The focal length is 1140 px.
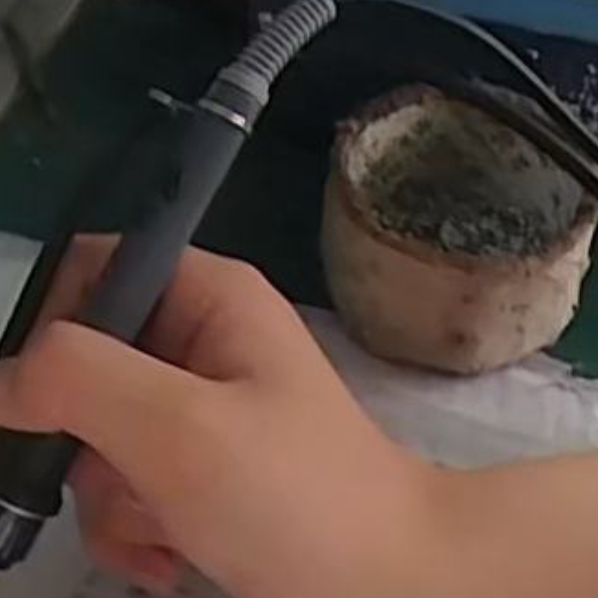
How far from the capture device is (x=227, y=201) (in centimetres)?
40.8

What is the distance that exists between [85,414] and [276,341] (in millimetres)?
49

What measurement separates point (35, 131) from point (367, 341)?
14.4 cm

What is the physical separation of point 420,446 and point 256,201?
11.8cm

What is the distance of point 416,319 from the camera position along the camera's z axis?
33.7cm

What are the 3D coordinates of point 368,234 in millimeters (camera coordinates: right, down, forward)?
(20, -18, 323)

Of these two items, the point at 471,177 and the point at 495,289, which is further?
the point at 471,177

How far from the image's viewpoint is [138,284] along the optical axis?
0.867 ft

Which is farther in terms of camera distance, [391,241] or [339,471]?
[391,241]

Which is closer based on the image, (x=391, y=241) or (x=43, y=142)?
(x=391, y=241)

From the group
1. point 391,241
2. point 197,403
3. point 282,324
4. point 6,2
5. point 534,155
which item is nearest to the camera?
point 197,403

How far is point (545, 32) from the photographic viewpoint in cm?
35.1

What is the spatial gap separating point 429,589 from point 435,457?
76mm

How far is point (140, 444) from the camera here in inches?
9.38

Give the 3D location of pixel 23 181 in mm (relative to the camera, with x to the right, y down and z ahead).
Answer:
(-93, -40, 395)

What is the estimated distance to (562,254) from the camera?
322 mm

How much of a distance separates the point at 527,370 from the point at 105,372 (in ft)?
0.514

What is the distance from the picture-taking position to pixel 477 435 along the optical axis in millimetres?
334

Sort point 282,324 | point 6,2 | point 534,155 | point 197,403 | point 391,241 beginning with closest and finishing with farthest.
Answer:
point 197,403
point 282,324
point 391,241
point 534,155
point 6,2

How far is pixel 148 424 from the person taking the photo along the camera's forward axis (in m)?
0.238

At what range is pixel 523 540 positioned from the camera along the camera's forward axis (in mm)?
259

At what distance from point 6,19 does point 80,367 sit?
0.249 metres

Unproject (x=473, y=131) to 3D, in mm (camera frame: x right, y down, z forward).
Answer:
(58, -56, 375)
